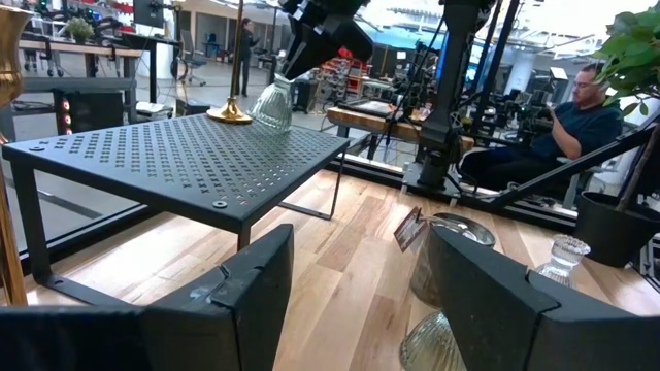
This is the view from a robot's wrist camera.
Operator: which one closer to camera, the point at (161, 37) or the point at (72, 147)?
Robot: the point at (72, 147)
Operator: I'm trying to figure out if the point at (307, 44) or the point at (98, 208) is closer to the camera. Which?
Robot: the point at (307, 44)
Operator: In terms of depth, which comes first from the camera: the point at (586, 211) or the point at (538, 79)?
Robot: the point at (586, 211)
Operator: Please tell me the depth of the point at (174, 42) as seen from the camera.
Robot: around 3.52 m
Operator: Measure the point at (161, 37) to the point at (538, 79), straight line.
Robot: around 3.73 m
